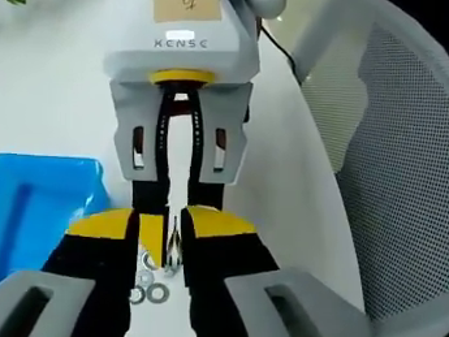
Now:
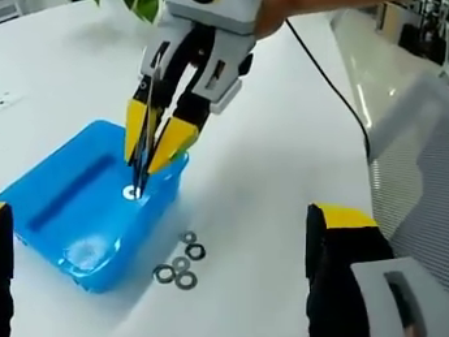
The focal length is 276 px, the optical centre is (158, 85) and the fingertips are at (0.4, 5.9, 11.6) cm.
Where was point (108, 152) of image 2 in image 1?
[22, 181]
